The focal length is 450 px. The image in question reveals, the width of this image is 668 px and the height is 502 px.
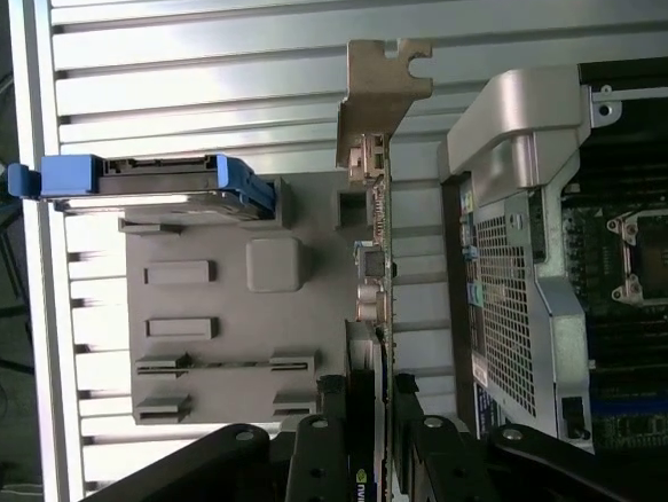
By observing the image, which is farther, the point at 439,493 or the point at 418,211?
the point at 418,211

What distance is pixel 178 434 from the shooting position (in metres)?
0.39

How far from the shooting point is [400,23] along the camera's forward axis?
0.38 m

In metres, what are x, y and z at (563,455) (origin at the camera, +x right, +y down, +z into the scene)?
(0.049, 0.043, 0.093)

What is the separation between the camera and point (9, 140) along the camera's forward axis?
49.66 inches

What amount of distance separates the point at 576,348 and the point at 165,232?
0.30m

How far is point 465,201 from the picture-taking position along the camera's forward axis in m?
0.35

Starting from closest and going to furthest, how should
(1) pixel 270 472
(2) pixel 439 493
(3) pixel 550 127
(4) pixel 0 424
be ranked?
1. (2) pixel 439 493
2. (1) pixel 270 472
3. (3) pixel 550 127
4. (4) pixel 0 424

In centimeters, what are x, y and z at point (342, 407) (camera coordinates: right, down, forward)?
(0.2, 4.3, 12.3)

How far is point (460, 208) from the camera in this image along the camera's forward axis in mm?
362

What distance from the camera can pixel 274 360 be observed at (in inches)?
14.08

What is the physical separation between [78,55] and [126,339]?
253 mm

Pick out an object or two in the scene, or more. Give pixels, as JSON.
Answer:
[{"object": "gpu", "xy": [374, 242]}]

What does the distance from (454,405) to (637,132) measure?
25.4 centimetres

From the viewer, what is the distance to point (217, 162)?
0.763ft

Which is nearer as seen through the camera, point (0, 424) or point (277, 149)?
point (277, 149)

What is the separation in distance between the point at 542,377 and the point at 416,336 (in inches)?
6.24

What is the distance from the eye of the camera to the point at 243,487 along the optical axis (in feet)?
0.32
